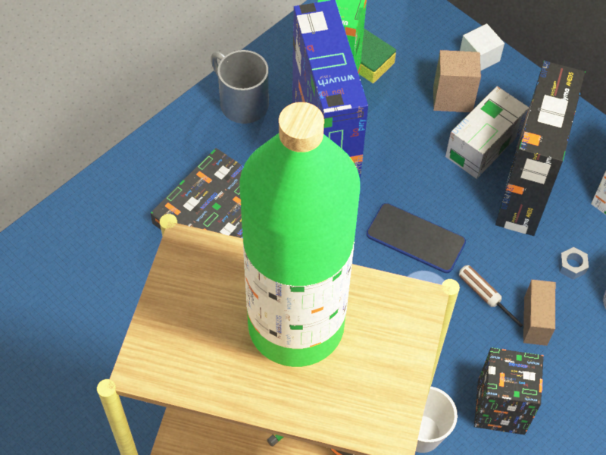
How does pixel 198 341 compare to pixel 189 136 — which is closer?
pixel 198 341

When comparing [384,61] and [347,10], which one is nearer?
[347,10]

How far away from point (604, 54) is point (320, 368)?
1.18m

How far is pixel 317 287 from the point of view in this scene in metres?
0.88

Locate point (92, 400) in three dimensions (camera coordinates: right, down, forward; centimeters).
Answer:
(-29.3, 24.1, 157.5)

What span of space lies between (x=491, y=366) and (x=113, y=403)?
0.64 metres

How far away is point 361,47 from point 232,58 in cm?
20.7

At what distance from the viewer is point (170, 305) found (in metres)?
1.03

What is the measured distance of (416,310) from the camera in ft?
3.40

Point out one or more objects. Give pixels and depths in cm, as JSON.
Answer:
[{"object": "mug", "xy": [242, 76], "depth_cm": 183.5}, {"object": "block", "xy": [483, 45], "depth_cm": 184.7}]

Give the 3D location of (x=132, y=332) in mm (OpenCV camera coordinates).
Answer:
(-153, 95, 1020)

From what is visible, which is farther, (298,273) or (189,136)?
(189,136)

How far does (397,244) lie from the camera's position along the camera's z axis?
5.578 ft

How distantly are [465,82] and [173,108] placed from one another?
1.541 feet

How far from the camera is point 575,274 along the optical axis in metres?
1.67

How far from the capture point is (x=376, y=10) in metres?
1.94

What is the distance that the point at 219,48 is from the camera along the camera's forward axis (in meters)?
2.99

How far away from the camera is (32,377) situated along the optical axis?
159.1cm
